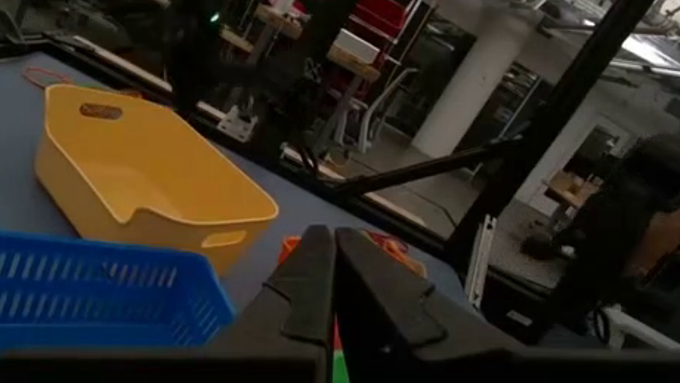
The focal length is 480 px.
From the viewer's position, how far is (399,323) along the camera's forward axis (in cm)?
6.6

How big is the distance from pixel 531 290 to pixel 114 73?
2.632 feet

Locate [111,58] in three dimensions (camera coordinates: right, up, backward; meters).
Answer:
(-0.392, 0.228, -0.775)

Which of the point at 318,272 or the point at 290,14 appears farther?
the point at 290,14

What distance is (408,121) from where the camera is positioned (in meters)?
4.650

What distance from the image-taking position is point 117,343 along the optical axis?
30.6 centimetres

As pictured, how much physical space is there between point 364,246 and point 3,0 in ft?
14.137

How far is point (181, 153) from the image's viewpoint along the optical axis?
483 mm

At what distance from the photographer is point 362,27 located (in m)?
3.965

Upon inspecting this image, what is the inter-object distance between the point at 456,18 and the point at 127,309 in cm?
472.8

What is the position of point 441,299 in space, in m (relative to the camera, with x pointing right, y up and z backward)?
(0.015, -0.016, -0.074)

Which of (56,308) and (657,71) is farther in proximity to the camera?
(657,71)

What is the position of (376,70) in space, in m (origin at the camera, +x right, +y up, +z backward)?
(0.202, 0.694, -2.736)

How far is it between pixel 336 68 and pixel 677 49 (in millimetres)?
3314

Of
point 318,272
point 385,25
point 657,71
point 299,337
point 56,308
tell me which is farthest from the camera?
point 657,71

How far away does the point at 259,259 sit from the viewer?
49.7 centimetres

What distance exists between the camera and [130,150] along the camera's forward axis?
19.11 inches

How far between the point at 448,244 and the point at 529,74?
4.286m

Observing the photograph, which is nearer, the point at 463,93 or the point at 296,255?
the point at 296,255

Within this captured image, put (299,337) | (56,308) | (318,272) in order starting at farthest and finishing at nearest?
(56,308)
(318,272)
(299,337)

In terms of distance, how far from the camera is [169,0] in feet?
1.617

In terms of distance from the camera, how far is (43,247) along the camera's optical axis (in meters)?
0.265

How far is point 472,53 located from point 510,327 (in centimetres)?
410.7
